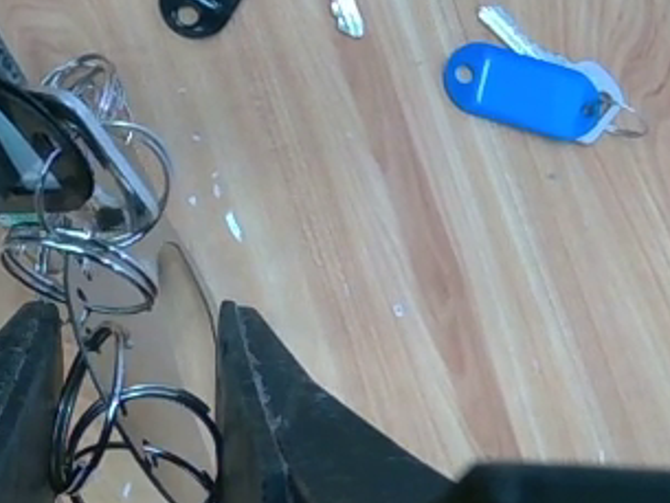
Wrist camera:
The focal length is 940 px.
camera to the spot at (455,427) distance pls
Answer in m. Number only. 0.284
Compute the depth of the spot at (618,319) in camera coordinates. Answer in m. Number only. 0.306
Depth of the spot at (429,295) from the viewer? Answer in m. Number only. 0.286
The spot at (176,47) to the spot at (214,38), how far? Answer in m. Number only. 0.012
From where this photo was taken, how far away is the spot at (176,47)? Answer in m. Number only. 0.267
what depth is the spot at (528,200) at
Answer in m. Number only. 0.300
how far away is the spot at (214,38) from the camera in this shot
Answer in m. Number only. 0.272
